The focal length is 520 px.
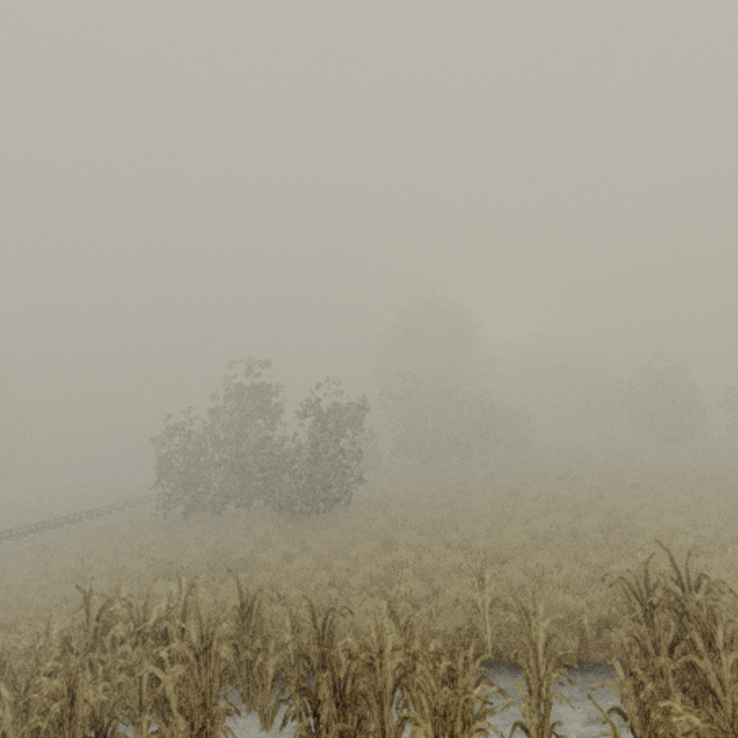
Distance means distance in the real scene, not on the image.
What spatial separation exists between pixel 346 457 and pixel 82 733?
50.7 ft

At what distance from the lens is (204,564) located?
1654cm

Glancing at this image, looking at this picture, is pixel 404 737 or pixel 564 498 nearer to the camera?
pixel 404 737

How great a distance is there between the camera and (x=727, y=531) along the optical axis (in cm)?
1211

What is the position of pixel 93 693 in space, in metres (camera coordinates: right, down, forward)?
(-3.45, 4.10, 7.47)

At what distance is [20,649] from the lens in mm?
8365

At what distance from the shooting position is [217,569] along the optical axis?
15633 mm

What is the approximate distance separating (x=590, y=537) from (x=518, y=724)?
369 inches

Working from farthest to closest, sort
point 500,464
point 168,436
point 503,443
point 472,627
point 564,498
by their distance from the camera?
point 503,443 > point 500,464 > point 168,436 > point 564,498 > point 472,627

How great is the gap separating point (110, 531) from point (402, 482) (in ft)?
49.6

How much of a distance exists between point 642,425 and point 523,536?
33489 mm

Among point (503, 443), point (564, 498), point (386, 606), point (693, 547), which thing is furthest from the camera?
point (503, 443)

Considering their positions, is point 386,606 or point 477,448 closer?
point 386,606

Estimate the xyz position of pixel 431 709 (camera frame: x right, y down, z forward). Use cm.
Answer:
(53, 266, 438)

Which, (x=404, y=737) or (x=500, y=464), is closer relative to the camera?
(x=404, y=737)

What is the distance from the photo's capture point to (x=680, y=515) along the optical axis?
49.0ft

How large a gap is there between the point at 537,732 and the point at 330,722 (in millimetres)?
2171

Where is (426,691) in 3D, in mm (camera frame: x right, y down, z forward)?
(486, 2519, 4368)

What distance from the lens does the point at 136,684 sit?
25.8ft
